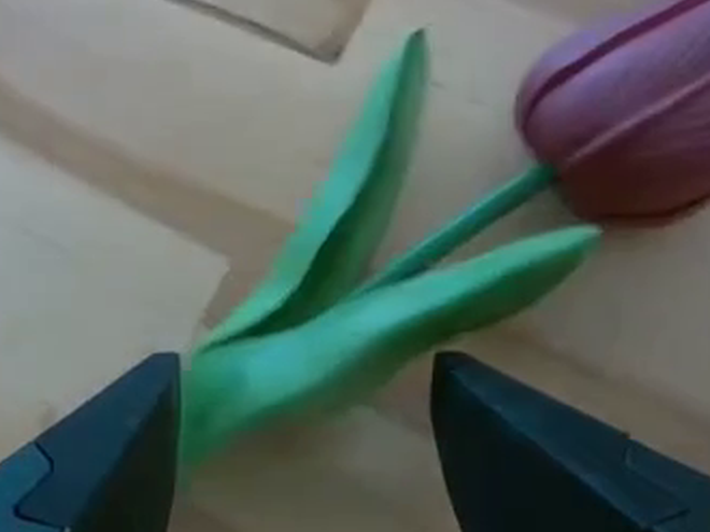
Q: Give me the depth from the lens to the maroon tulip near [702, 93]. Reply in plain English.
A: The maroon tulip near [702, 93] lies at roughly 98 mm from the camera.
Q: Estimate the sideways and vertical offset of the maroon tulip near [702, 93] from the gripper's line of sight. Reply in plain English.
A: For a straight-on approach to the maroon tulip near [702, 93], shift the end effector 53 mm to the right and 44 mm up.
